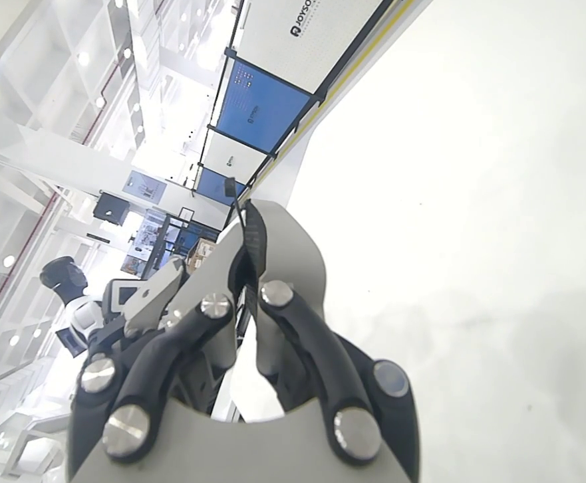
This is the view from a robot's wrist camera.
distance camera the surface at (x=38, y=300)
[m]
4.79
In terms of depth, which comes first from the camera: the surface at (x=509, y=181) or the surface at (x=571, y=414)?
surface at (x=571, y=414)
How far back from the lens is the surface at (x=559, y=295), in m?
0.16
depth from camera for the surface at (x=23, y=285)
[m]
4.26
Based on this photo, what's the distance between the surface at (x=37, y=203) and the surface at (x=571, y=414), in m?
5.59
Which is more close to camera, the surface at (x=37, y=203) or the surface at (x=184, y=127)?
surface at (x=37, y=203)
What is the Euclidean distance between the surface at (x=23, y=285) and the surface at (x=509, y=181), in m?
5.94
